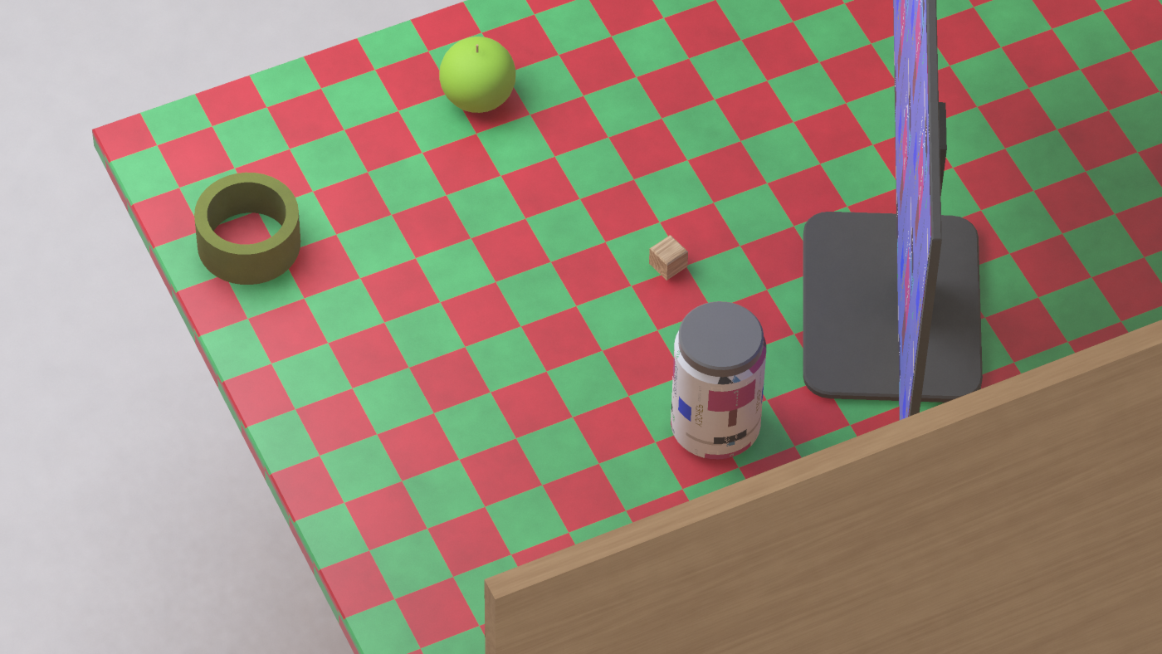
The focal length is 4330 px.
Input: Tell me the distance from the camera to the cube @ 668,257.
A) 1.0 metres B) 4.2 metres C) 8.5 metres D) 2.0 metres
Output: B
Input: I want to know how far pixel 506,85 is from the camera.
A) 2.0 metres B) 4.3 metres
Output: B
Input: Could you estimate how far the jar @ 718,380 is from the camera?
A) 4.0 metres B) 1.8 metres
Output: A
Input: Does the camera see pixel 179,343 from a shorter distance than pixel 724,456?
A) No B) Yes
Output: A
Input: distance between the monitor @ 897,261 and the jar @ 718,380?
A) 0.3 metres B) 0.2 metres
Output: B
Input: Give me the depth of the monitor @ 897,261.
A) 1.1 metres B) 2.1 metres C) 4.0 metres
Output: C
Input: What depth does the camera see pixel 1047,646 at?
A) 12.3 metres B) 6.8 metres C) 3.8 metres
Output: C
